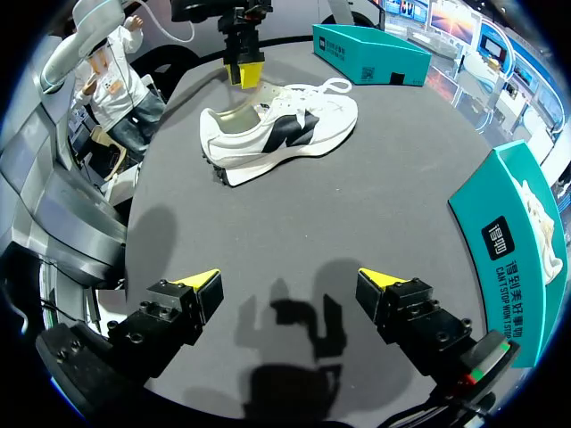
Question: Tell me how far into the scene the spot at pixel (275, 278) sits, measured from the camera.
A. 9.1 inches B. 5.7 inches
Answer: A.

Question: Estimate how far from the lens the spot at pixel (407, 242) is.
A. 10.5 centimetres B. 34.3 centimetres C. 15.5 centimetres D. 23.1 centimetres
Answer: D.

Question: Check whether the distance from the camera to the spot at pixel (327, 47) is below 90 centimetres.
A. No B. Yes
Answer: B.

